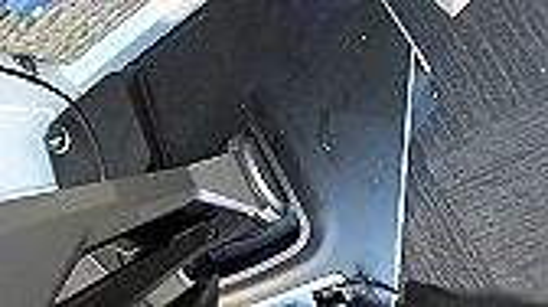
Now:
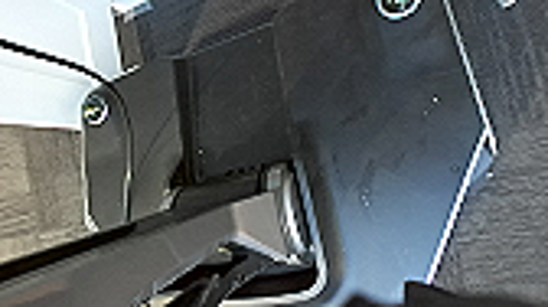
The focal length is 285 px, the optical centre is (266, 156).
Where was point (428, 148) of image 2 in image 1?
[369, 82]
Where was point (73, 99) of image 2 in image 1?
[34, 135]
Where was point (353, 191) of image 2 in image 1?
[313, 140]
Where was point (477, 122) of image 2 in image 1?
[404, 44]
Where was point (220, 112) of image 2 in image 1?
[177, 109]
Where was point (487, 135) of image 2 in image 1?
[415, 54]
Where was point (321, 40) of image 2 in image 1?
[251, 15]
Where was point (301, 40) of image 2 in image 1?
[234, 20]
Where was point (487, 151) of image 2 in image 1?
[420, 69]
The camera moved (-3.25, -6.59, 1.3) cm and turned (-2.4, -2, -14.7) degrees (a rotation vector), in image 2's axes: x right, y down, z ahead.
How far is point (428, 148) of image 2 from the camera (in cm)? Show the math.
Match in image 1: (369, 82)
Lens distortion: small
Without the rotation = (369, 82) rotated by (2.4, 2, 14.7) degrees = (399, 99)
Parallax in y = 99 - 148 = -49 px
Pixels from centre = 99 - 156 = -57 px
Depth = (focal length * move down - pixels from centre * move ahead) / parallax = (285 * (-6.59) - (-57) * 1.3) / (-49) = (-1878.15 - (-74.1)) / (-49) = -1804.05 / (-49) = 36.8 cm
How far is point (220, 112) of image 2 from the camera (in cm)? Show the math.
Match in image 1: (177, 109)
Lens distortion: small
Without the rotation = (177, 109) rotated by (2.4, 2, 14.7) degrees = (203, 77)
Parallax in y = 77 - 112 = -35 px
Pixels from centre = 77 - 156 = -79 px
Depth = (focal length * move down - pixels from centre * move ahead) / parallax = (285 * (-6.59) - (-79) * 1.3) / (-35) = (-1878.15 - (-102.7)) / (-35) = -1775.45 / (-35) = 50.7 cm
